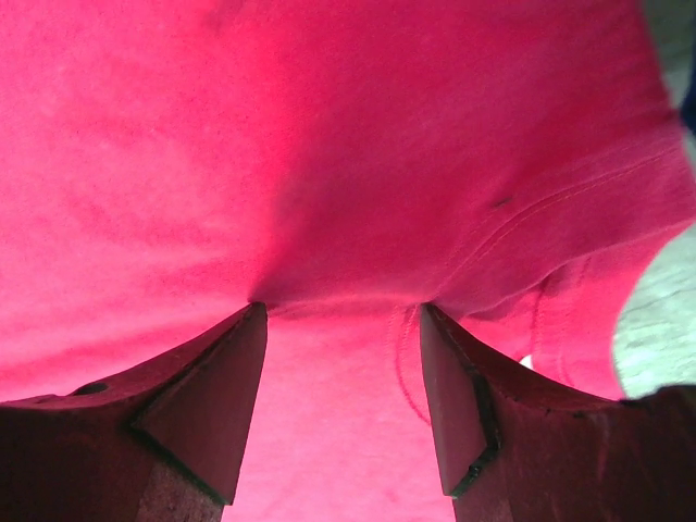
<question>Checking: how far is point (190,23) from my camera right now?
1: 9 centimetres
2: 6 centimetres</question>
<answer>1</answer>
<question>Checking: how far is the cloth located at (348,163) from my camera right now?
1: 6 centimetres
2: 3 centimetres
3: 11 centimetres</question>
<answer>3</answer>
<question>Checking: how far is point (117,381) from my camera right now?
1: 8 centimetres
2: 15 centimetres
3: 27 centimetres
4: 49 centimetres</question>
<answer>1</answer>
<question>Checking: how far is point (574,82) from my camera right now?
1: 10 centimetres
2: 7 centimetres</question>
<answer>1</answer>
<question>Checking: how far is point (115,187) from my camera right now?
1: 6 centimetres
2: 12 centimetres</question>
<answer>2</answer>
